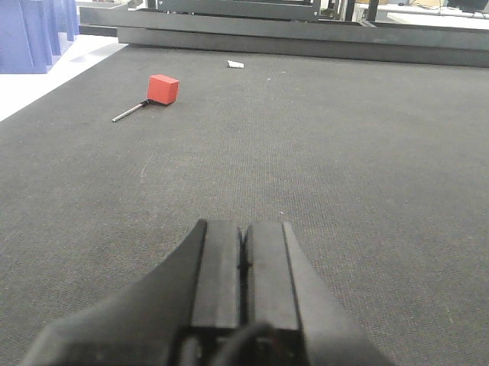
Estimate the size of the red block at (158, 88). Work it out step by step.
Physical size ≈ 4.3 cm
Endpoints: (149, 86), (176, 92)
Size in pixels = sqrt((176 - 149)^2 + (92 - 86)^2) = 28 px
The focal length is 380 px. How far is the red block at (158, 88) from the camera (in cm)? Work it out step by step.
Depth = focal length * physical size / size in pixels = 380 * 4.3 / 28 = 58.4 cm
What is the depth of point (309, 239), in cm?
31.9
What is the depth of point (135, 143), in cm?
46.7
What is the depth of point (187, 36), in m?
1.00
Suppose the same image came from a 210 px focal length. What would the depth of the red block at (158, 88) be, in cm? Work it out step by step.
Depth = focal length * physical size / size in pixels = 210 * 4.3 / 28 = 32.2 cm
